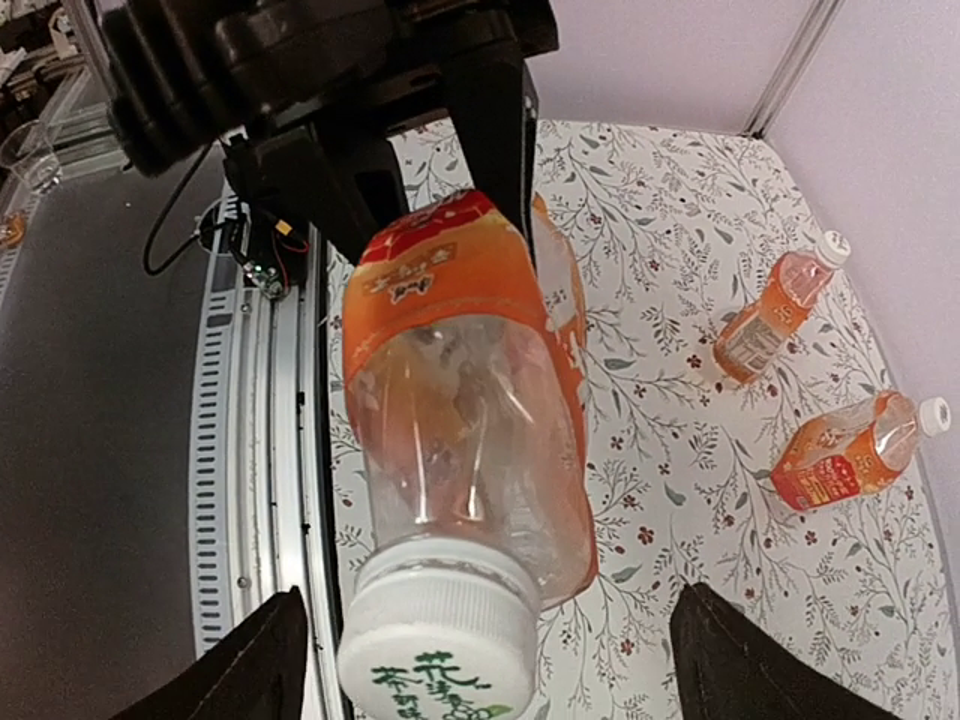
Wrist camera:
1. What are the coordinates, in cm, of the orange-labelled bottle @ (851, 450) in a camera-centered frame with axes x right, y down, z forward?
(31.2, 8.0, 35.0)
